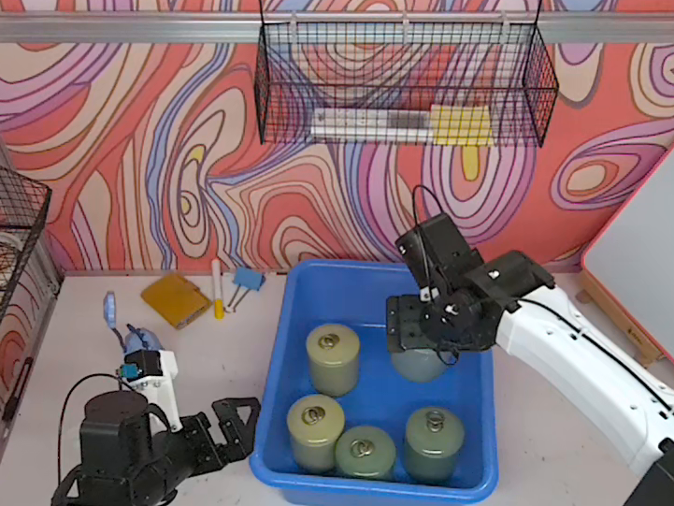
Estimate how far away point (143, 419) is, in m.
0.627
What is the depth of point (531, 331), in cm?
59.5
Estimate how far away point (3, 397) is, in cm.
110.4
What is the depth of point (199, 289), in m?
1.186
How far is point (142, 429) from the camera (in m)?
0.627
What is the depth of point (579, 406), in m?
0.591
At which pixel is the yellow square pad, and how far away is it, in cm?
(175, 297), 118.0 cm
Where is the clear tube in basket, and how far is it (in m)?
(396, 123), 0.828 m
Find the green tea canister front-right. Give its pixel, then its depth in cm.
(435, 434), 91.4 cm
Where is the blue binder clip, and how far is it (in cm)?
(245, 280), 120.9 cm
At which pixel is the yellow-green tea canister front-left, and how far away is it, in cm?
(314, 421), 91.8 cm
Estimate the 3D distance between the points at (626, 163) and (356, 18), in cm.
50.2
